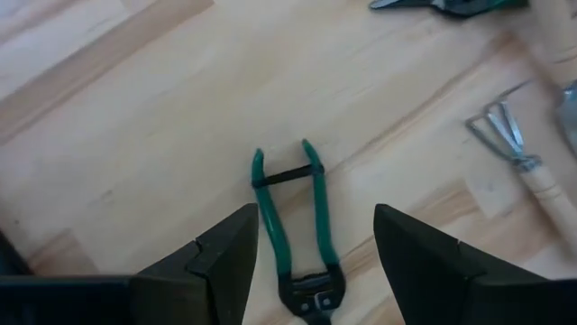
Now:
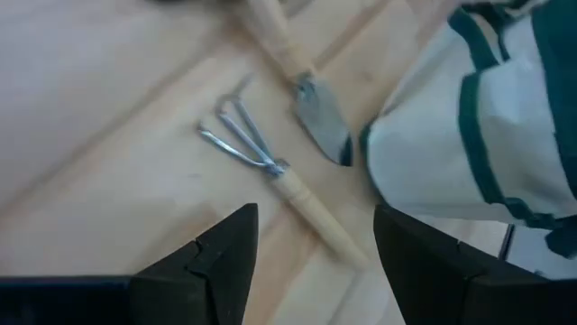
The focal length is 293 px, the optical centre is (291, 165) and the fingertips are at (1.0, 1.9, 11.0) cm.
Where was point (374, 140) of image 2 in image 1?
out of view
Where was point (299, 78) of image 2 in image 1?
[569, 85]
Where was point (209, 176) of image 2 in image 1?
[468, 162]
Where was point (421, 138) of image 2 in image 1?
out of view
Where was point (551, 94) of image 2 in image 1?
out of view
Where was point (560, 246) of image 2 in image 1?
out of view
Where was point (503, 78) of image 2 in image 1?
out of view
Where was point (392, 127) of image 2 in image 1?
out of view
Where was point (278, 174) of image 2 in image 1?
[528, 168]
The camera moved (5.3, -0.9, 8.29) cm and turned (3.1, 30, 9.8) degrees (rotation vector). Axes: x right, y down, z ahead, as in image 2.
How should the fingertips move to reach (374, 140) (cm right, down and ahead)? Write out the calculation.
Same point in image 1: out of view, so can't triangulate
Depth by eye ~ 22.8 cm
Right of the camera = (x - centre x) * depth / focal length = (374 - 291) * 22.8 / 293 = 6.5 cm
Down from the camera = (y - centre y) * depth / focal length = (140 - 165) * 22.8 / 293 = -1.9 cm
Offset = (right, down, depth) - fingertips = (6.5, -1.9, 22.8) - (1.0, 1.9, 11.0) = (5.5, -3.8, 11.8) cm
Between the fingers? no
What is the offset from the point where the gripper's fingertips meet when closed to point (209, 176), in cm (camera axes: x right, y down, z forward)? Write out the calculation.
Same point in image 1: (468, 162)
Lens distortion: small
With the camera's turn undone = (468, 162) rotated by (-3.1, -30, -9.8) degrees = (296, 164)
Parallax in x = 296 - 209 = 87 px
Pixels from centre = 296 - 291 = 5 px
Depth = (focal length * move right - pixels from centre * move ahead) / parallax = (293 * 5.3 - 5 * 8.29) / 87 = (1552.9 - 41.45) / 87 = 1511.45 / 87 = 17.4 cm
Right of the camera = (x - centre x) * depth / focal length = (209 - 291) * 17.4 / 293 = -4.9 cm
Down from the camera = (y - centre y) * depth / focal length = (176 - 165) * 17.4 / 293 = 0.7 cm
Offset = (right, down, depth) - fingertips = (-4.9, 0.7, 17.4) - (1.0, 1.9, 11.0) = (-5.9, -1.2, 6.4) cm
Between the fingers? no
